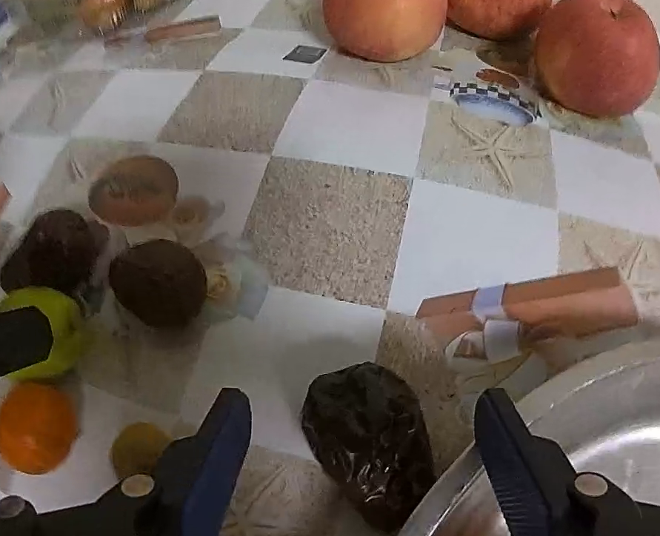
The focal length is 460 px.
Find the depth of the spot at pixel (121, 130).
That's 22.9 cm.
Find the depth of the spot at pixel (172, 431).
That's 15.5 cm.
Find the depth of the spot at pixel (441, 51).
That's 25.9 cm.
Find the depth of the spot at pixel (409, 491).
That's 12.3 cm.
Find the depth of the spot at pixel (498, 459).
That's 9.0 cm.
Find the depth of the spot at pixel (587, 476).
That's 7.0 cm.
